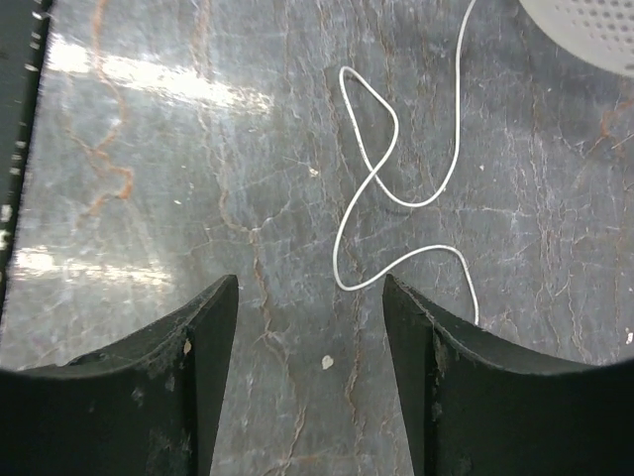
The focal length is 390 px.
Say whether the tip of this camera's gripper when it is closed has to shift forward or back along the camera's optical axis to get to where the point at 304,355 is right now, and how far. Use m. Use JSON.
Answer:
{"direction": "forward", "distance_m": 0.051}

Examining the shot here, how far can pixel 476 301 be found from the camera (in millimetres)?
221

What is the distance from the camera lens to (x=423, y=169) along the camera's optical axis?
0.682 ft

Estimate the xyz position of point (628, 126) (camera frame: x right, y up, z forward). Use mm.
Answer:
(194, 69, 237)

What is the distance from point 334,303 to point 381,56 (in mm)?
130

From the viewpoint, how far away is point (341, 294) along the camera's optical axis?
0.202 m

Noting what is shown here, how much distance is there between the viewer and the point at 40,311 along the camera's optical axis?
0.560ft

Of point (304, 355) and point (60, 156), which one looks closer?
point (60, 156)

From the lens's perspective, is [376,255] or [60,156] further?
[376,255]

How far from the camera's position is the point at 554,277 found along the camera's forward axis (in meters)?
0.232

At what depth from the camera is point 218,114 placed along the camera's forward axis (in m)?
0.182

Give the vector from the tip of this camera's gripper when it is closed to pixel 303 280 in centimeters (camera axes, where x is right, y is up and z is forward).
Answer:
(-0.4, -0.3, 4.8)

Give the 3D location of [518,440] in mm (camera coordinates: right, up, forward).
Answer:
(30, -30, 57)

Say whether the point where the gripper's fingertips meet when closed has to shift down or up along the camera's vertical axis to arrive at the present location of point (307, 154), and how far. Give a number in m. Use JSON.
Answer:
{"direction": "up", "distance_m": 0.060}

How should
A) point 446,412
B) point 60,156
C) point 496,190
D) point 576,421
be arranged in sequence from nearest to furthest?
point 576,421, point 446,412, point 60,156, point 496,190

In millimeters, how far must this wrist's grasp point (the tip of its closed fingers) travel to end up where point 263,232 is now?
52

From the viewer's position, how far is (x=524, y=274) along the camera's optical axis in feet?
0.746

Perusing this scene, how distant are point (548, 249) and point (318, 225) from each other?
0.142m

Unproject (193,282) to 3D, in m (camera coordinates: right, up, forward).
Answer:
(-0.058, -0.021, 0.185)

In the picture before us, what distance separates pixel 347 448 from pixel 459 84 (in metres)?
0.207

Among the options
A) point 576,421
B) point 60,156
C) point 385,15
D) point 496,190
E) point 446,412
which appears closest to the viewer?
point 576,421

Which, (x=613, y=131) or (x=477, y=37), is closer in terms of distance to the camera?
(x=477, y=37)

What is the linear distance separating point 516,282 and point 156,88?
0.718 feet

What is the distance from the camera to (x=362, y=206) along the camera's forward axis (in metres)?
0.201

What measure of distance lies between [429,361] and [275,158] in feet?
0.420

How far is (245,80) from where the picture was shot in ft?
0.603

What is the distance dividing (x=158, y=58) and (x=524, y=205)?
0.209m
